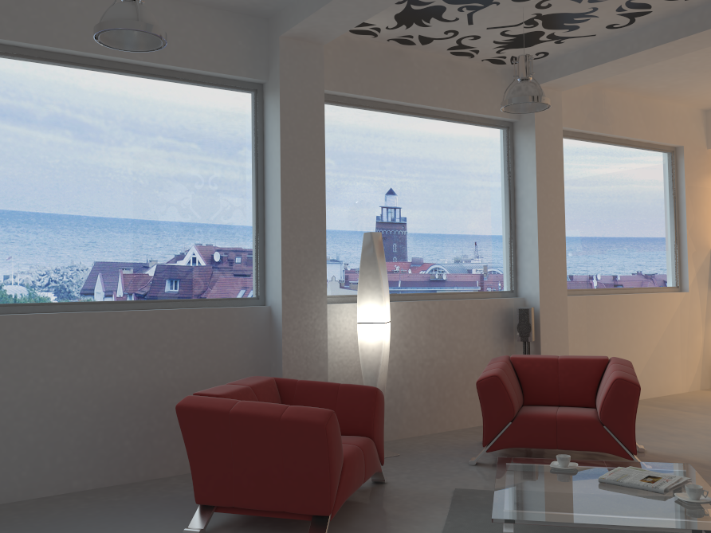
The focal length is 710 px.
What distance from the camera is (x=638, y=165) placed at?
8339mm

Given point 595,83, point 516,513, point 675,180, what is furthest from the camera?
point 675,180

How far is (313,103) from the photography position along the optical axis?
5.63 metres

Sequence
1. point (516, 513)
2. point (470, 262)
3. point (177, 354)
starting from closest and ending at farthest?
1. point (516, 513)
2. point (177, 354)
3. point (470, 262)

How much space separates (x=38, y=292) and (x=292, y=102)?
231 centimetres

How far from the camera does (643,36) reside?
233 inches

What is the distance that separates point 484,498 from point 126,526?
2151mm

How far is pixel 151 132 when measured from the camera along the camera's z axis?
5.26 meters

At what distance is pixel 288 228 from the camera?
5480 millimetres

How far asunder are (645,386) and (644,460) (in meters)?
2.96

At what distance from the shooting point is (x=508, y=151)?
7.19 metres

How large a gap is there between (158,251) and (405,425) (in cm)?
263

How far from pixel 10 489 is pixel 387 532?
97.8 inches

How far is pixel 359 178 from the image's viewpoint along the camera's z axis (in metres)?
6.23

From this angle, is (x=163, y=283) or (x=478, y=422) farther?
(x=478, y=422)

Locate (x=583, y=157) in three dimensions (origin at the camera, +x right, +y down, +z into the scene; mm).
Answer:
(2546, -1218, 7827)

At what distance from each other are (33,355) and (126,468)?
1015mm

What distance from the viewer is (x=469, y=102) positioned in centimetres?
678

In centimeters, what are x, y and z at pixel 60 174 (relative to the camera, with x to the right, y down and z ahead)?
(-204, -64, 492)

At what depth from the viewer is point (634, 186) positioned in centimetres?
829

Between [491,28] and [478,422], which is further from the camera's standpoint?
[478,422]

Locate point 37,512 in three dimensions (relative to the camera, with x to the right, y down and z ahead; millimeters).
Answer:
(-1938, 1502, 4372)

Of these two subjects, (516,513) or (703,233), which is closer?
(516,513)
